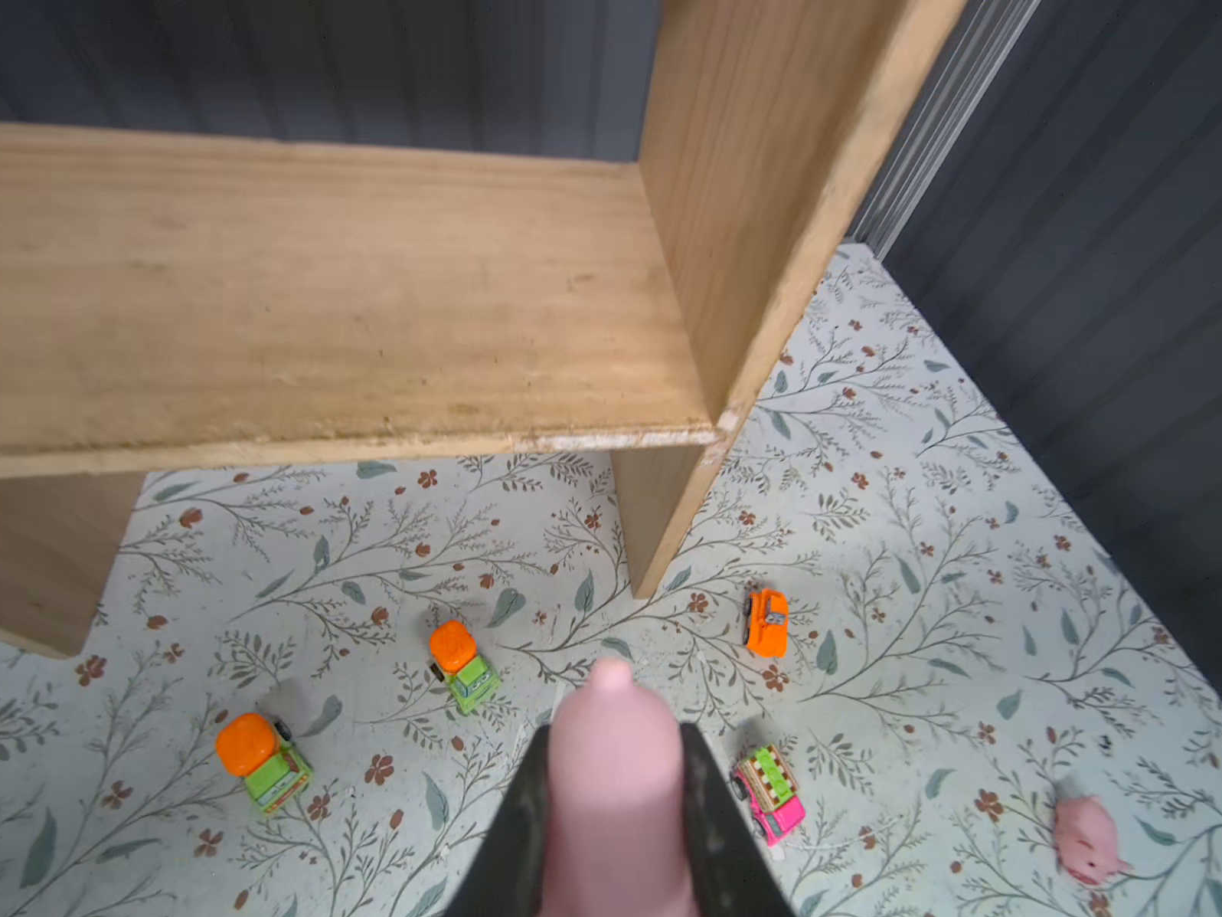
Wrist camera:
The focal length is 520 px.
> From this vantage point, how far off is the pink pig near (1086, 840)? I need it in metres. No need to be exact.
0.34 metres
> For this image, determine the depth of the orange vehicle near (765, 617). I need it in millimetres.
385 millimetres
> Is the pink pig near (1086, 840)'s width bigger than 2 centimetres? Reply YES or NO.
YES
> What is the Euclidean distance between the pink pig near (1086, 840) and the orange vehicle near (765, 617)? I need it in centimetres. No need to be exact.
24 centimetres
